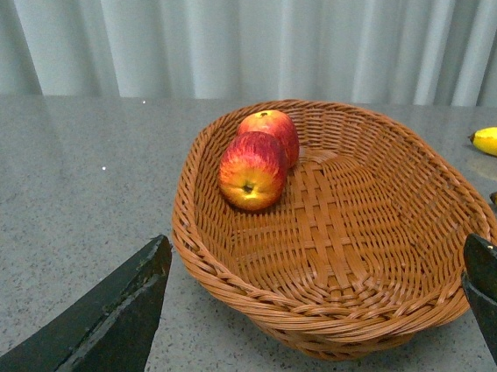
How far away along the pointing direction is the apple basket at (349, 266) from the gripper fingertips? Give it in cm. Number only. 12.3
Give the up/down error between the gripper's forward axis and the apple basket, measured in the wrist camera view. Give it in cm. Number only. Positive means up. -13.7
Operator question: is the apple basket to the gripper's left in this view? no
